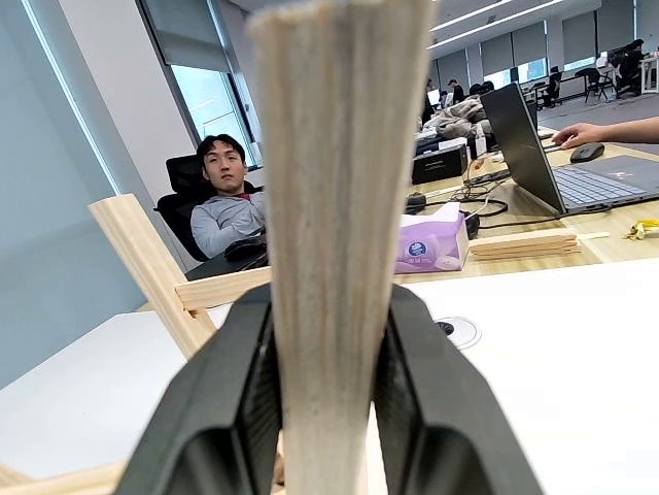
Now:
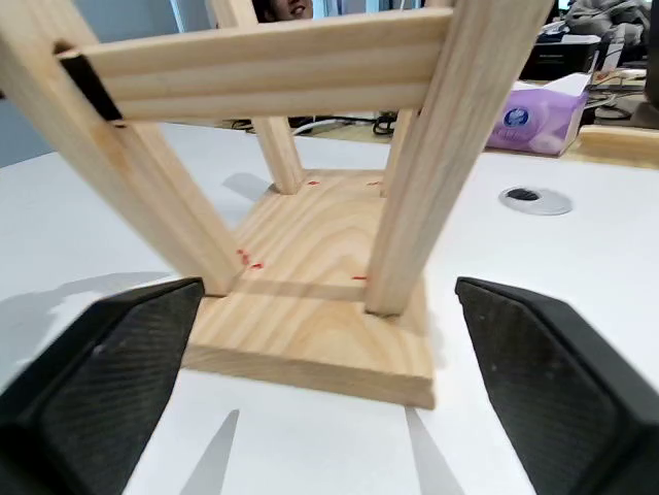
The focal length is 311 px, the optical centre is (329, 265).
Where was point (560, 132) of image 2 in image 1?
[453, 253]
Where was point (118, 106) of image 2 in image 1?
moved
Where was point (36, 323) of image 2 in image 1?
out of view
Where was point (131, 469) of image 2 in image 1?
on the gripper
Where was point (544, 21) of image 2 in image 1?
moved
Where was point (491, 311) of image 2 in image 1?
on the gripper
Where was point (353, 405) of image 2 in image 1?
out of view
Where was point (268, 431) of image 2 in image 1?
out of view
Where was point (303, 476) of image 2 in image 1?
out of view
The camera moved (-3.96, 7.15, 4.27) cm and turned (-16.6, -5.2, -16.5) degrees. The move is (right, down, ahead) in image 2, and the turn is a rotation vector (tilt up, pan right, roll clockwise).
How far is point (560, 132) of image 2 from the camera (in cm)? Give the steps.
Match in image 1: (453, 253)
Lens distortion: small
Corrected for the turn = (453, 253) rotated by (16.6, 5.2, 16.5) degrees = (504, 202)
Disparity in y = 202 − 132 = 70 px
Pixels from centre = 202 − 265 = -63 px
Depth = (focal length × move down − pixels from centre × move ahead) ÷ disparity = (311 × 7.15 − (-63) × 4.27) ÷ 70 = (2223.65 − (-269.01)) ÷ 70 = 2492.66 ÷ 70 = 35.6 cm
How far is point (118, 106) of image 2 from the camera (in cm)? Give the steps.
Match in image 1: it moved, so can't triangulate
Depth by eye ≈ 11.0 cm
